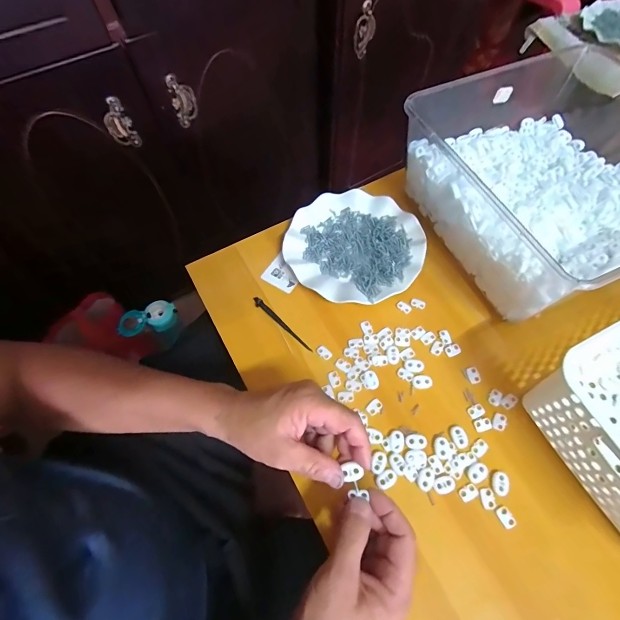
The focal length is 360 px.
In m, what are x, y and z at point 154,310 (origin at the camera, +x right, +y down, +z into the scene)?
(-0.346, 0.001, 0.796)

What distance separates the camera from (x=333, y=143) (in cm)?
90.1

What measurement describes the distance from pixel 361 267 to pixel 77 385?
13.60 inches

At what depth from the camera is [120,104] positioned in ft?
1.849

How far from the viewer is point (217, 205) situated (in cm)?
92.6

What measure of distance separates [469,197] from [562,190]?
0.154m

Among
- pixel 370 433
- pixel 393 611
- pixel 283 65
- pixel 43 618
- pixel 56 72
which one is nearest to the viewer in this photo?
pixel 43 618

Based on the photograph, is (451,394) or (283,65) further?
(283,65)

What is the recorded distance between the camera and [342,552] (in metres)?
0.277

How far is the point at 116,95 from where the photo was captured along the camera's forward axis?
1.846 ft

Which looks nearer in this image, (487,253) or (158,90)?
(487,253)

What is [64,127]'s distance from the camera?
0.547m

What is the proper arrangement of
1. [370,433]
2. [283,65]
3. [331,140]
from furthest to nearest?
[331,140] → [283,65] → [370,433]

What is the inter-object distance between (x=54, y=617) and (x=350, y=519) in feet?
0.672

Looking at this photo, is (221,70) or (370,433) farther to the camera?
(221,70)

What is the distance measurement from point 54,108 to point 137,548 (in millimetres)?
589

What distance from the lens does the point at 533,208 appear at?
452 millimetres

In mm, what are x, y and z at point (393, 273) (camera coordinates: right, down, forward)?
(109, -47, 464)

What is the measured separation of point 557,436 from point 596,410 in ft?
0.270

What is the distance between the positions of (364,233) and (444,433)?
279 millimetres

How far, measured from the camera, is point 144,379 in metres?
0.341

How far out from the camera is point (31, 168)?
1.849 ft

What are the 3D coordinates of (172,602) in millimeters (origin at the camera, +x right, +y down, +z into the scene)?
(-121, 257, 314)
